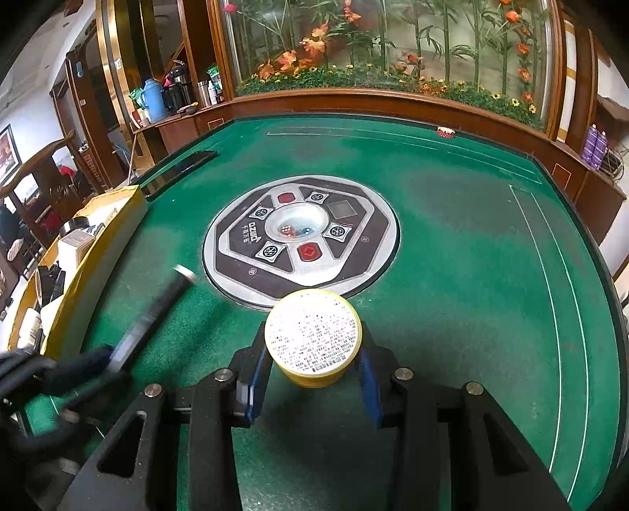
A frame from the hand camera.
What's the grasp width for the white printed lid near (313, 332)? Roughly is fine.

Something like 4 centimetres.

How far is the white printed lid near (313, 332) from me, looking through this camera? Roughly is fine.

It's about 10 centimetres away.

